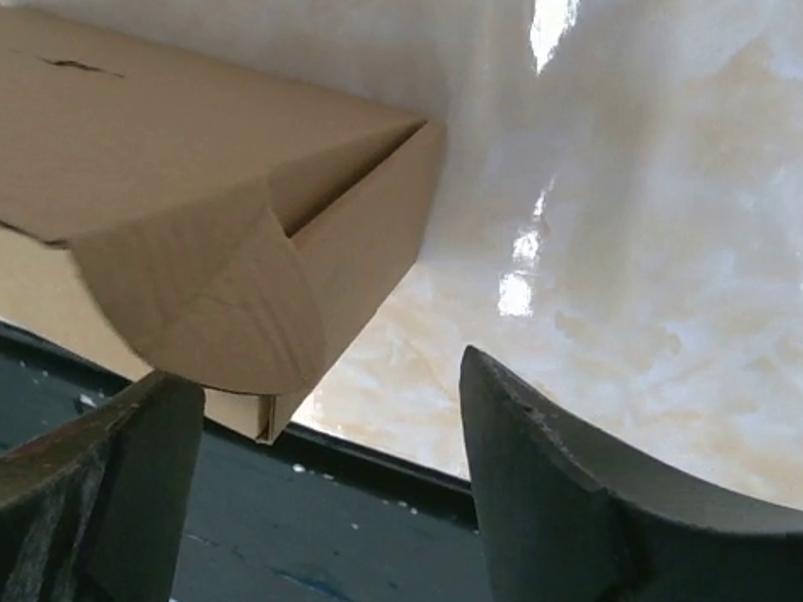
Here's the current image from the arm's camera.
Operator: What is the fingertip distance to the box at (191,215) (millimeters)?
Robot: 53
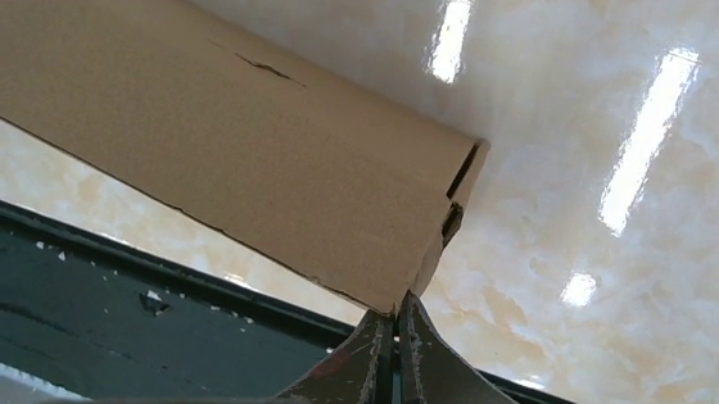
Operator: What is the fingertip distance to the thin cardboard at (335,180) (millimeters)?
Robot: 41
